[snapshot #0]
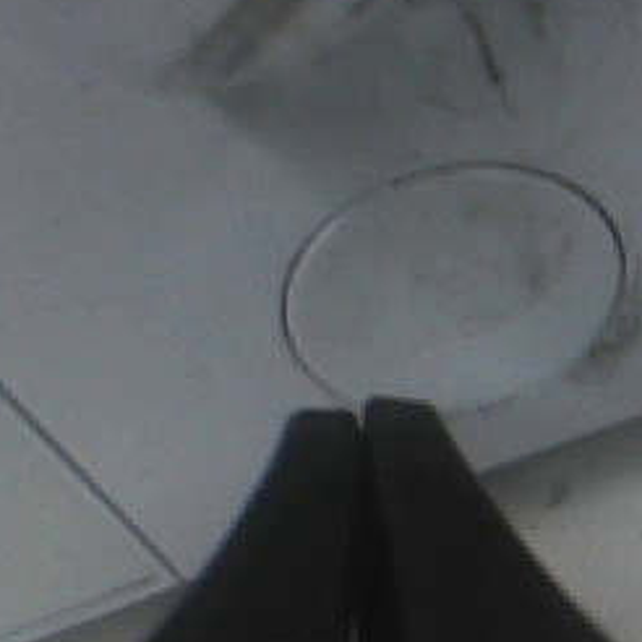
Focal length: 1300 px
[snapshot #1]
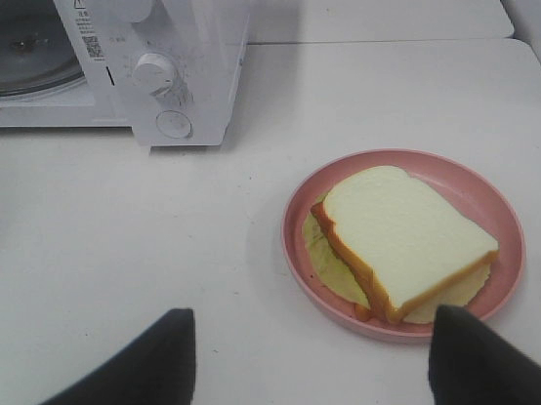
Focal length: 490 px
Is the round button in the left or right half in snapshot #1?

Left.

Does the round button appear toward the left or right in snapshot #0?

Right.

